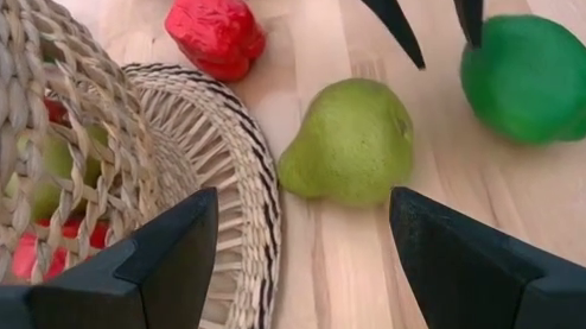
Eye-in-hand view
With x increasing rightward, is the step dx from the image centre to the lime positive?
Yes

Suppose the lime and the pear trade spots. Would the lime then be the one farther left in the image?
Yes

